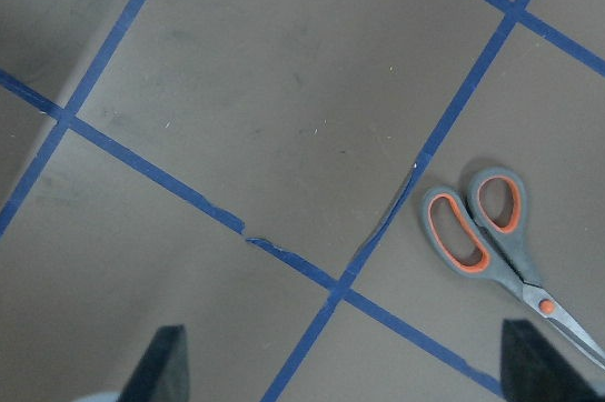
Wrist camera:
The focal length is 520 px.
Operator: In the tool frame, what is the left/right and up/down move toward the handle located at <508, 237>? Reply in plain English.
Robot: The gripper should go 133 mm to the right and 28 mm down.
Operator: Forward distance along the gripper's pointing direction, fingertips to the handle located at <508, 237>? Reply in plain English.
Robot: Approx. 207 mm.
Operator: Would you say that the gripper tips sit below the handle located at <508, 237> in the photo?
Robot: Yes.
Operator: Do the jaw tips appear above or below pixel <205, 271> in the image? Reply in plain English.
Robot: In the image, the jaw tips are below pixel <205, 271>.
